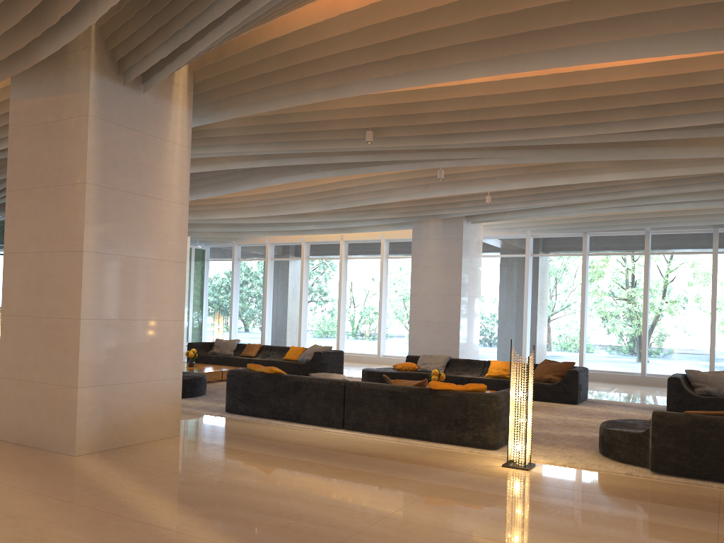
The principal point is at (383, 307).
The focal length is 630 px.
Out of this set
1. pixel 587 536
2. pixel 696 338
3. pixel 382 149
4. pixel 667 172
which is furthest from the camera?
pixel 696 338

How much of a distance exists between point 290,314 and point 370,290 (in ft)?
9.62

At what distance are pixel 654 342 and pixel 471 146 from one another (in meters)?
8.76

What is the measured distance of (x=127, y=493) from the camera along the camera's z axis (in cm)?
465

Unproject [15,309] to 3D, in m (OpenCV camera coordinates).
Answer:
(-3.65, 0.02, 6.21)

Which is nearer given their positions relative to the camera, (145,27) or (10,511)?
(10,511)

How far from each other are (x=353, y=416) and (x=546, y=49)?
4.35 metres

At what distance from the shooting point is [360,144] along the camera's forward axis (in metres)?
7.97

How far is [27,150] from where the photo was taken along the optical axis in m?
6.18

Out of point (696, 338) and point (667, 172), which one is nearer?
point (667, 172)

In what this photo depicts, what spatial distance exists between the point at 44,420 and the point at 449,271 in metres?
9.45

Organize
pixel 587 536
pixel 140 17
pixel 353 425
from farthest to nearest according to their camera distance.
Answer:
pixel 353 425 > pixel 140 17 > pixel 587 536

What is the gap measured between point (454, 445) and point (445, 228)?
7.99 metres

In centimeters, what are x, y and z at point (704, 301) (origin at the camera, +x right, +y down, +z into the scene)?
(709, -14, 1385)

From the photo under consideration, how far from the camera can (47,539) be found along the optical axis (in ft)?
12.1

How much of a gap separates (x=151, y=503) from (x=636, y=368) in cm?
1255

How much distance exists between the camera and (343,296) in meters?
18.3

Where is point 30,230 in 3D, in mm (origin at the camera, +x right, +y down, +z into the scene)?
(-3454, -751, 6123)

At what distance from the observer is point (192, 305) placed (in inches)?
800

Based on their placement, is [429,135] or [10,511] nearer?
[10,511]

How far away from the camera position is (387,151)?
8559 millimetres

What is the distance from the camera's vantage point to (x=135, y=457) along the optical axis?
5743 millimetres

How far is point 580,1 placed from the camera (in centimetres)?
477
